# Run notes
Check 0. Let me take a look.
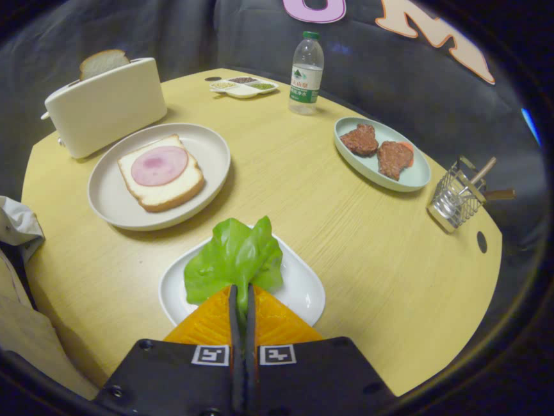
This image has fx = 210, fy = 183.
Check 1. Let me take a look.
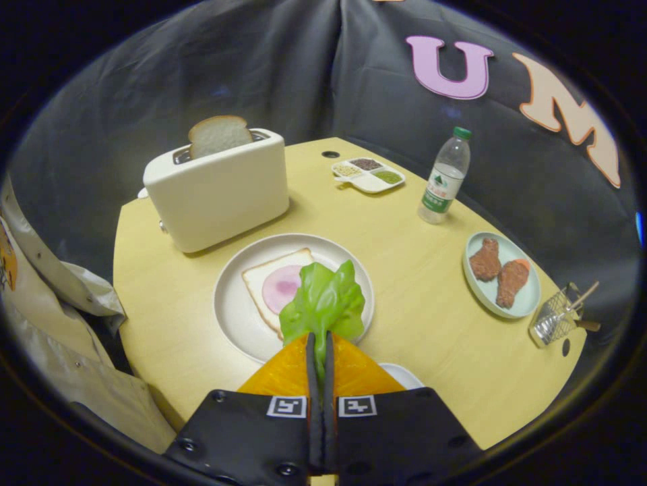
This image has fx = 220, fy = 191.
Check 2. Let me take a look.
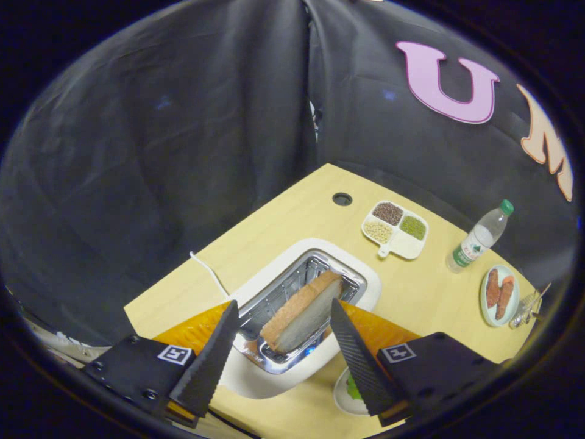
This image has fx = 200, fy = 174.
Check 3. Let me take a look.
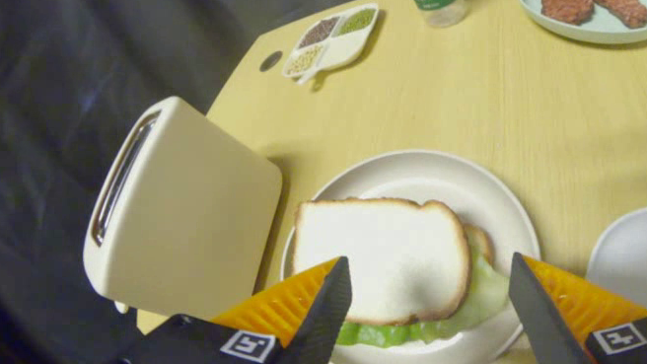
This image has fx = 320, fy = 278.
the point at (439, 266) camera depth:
20.2 centimeters
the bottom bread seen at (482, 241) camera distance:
20.1 centimeters
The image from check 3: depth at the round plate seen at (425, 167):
26.0 centimeters
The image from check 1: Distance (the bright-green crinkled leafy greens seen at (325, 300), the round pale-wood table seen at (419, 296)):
21.4 centimeters
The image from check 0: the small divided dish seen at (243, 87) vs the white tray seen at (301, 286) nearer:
The white tray
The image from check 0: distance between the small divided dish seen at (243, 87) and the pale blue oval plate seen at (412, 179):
46.2 centimeters
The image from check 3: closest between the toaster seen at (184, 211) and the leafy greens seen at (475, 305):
The leafy greens
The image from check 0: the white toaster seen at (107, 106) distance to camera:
22.3 centimeters
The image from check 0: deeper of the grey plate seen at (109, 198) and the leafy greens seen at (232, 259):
The grey plate
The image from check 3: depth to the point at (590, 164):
18.6 centimeters
